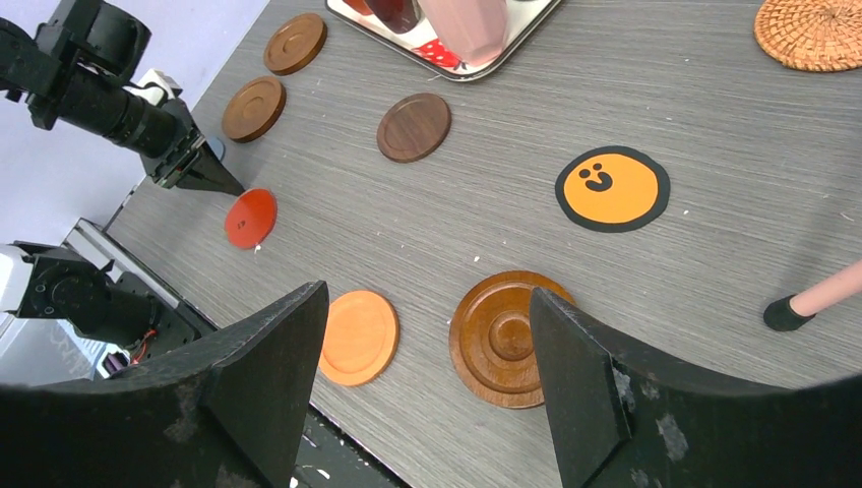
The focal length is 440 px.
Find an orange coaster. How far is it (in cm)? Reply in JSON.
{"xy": [360, 341], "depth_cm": 40.9}
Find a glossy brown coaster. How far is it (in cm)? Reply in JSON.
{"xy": [489, 332], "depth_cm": 36.1}
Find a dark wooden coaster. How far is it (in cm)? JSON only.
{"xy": [255, 106], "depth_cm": 62.9}
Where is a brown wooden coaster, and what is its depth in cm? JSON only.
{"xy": [297, 41], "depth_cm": 64.9}
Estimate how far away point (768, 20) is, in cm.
37.0
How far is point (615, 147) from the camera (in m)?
0.386
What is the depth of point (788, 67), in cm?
35.3
